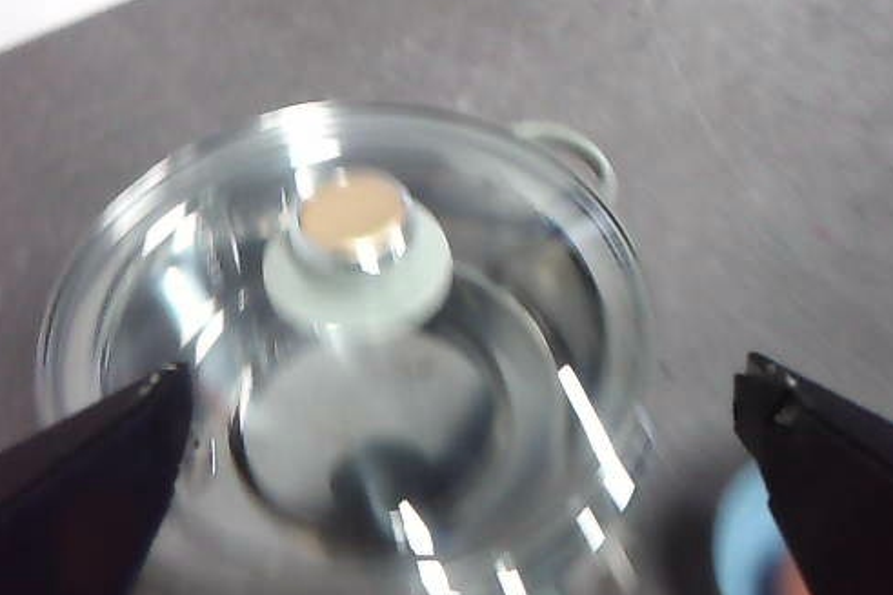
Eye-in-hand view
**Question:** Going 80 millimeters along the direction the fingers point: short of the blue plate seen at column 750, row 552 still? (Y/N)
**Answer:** Y

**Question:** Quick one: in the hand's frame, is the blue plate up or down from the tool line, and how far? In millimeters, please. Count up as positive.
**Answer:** -209

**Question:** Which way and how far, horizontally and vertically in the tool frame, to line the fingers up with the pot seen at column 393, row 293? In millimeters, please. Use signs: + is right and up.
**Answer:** -26, -57

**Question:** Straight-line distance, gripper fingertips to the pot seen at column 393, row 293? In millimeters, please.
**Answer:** 164

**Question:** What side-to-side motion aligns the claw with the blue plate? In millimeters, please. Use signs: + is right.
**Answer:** +131

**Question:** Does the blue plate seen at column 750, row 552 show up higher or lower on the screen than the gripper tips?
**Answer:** lower

